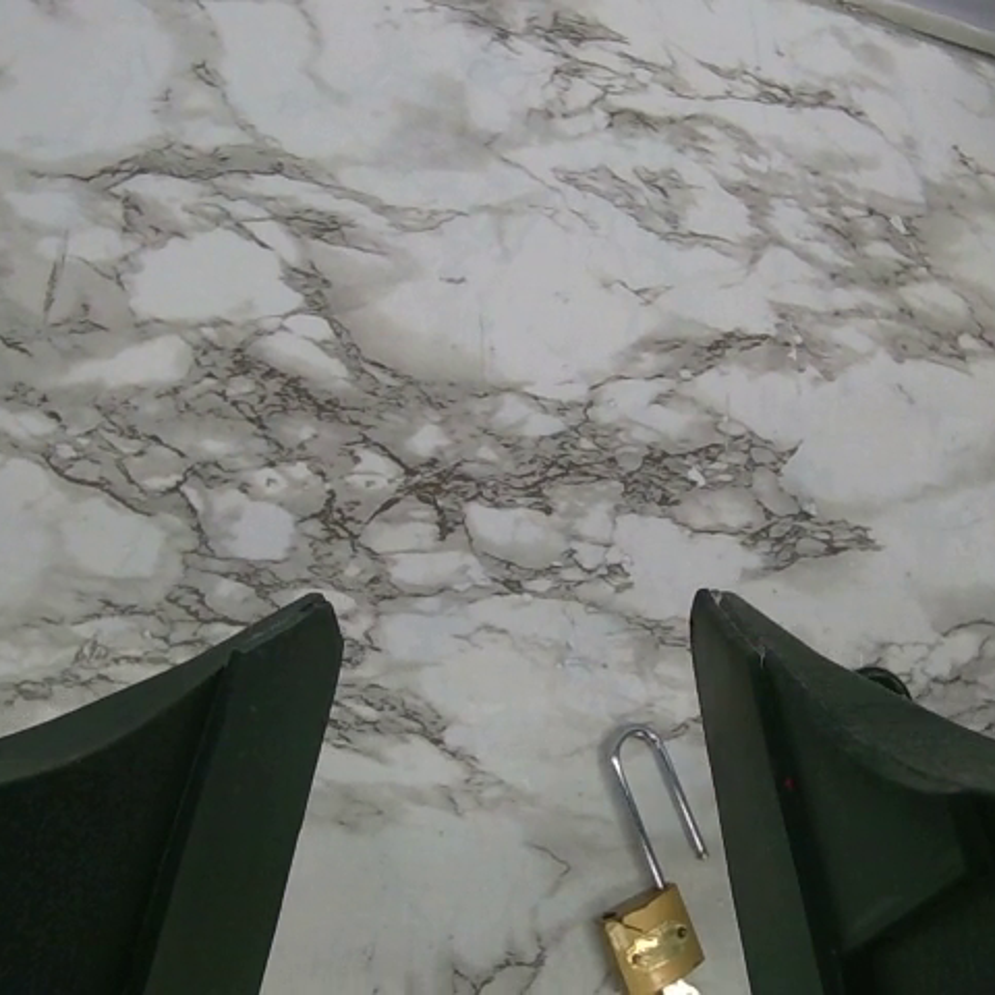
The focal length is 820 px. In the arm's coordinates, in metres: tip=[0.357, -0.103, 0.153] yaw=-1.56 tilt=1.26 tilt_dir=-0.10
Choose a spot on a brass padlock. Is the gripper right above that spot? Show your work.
Brass padlock: at (654, 942)
Where the gripper would land: (401, 704)
Gap right in the picture ≈ 0.084 m
Gap up in the picture ≈ -0.075 m
Picture right, in the arm's axes = (cos(yaw), sin(yaw)) = (cos(-1.56), sin(-1.56)) = (0.011, -1.000)
Picture up, in the arm's axes = (-sin(yaw), cos(yaw)) = (1.000, 0.011)
Move = gap right * picture right + gap up * picture up = 0.084 * (0.011, -1.000) + (-0.075) * (1.000, 0.011) = (-0.074, -0.085) m
Target = tip + move = (0.357, -0.103) + (-0.074, -0.085) = (0.283, -0.188) m
Length of the move = sqrt((-0.074)^2 + (-0.085)^2) = 0.113 m
Lined up (within 0.02 m)? 0.113 >= 0.02, so no
